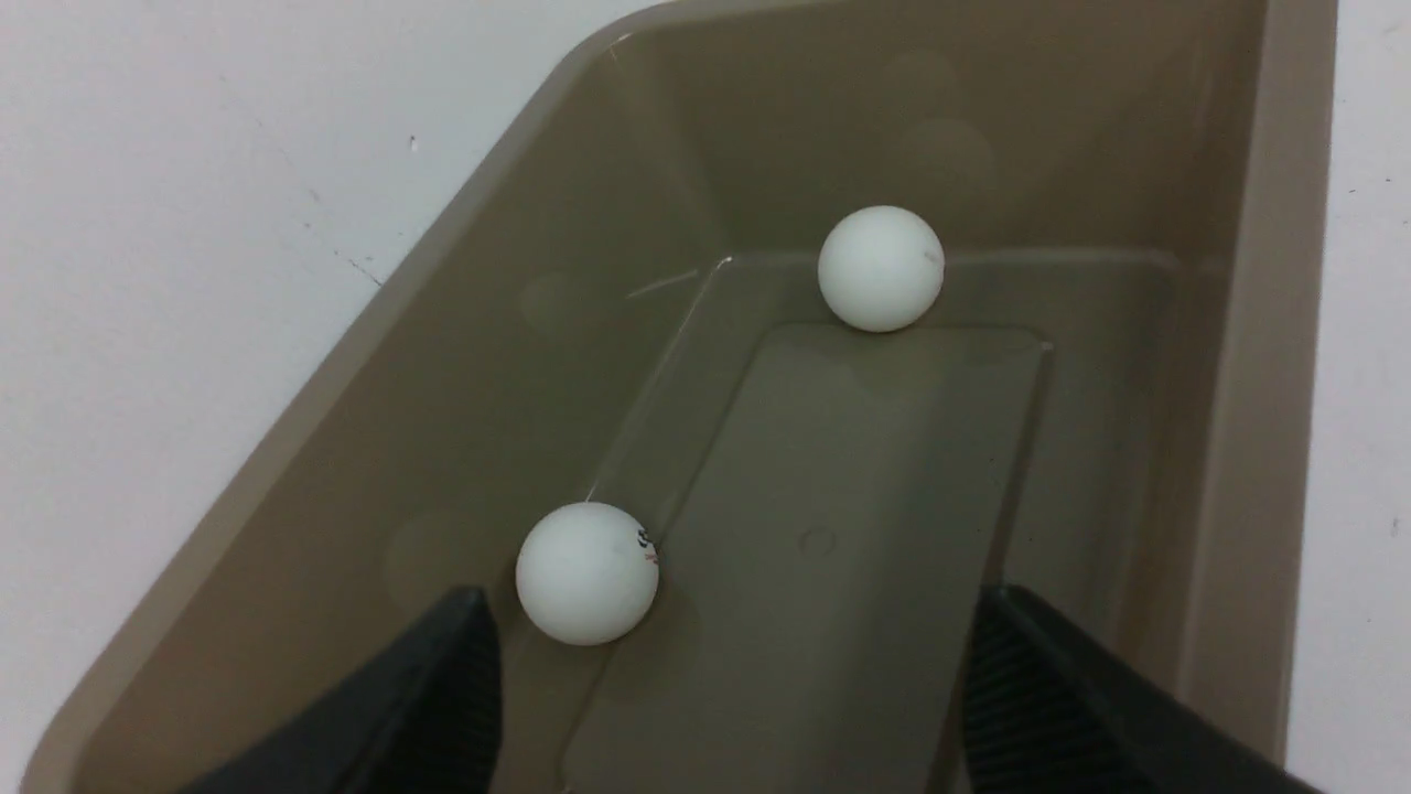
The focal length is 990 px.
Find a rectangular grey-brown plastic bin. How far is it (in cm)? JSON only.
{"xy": [1051, 442], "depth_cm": 28.1}
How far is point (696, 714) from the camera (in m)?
0.260
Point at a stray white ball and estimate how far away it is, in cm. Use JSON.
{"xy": [879, 257], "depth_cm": 29.6}
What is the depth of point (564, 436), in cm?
31.6
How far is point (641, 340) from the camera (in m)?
0.346
